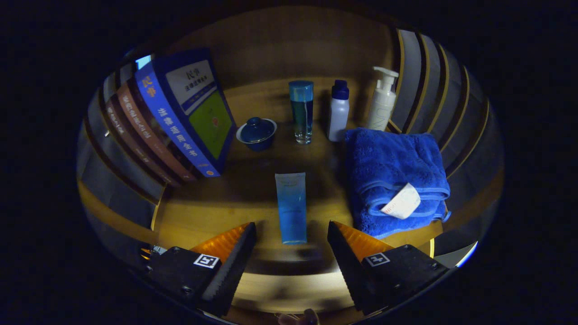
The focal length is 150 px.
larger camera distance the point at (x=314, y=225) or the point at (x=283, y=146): The point at (x=283, y=146).
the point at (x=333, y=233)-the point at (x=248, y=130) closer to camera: The point at (x=333, y=233).
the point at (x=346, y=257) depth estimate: 85 millimeters.
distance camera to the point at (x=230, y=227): 203 millimeters.
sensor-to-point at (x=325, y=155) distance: 286 millimeters.
